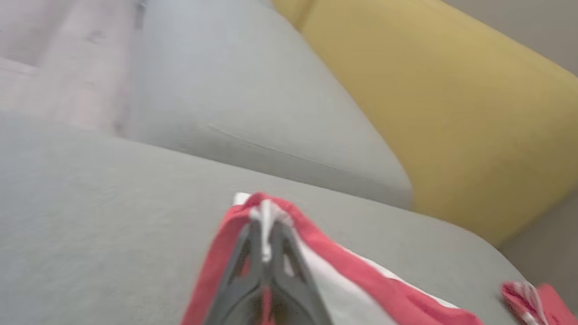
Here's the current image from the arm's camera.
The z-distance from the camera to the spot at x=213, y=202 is 12.0 inches.
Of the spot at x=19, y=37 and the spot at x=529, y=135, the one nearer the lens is the spot at x=529, y=135.
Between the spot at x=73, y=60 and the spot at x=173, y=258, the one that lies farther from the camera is the spot at x=73, y=60.
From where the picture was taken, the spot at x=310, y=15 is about 60.6 inches away.
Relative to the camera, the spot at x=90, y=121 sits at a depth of 34.8 inches.
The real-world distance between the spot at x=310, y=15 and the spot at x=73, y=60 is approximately 37.4 inches.
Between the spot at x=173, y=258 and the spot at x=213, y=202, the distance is 3.3 inches.
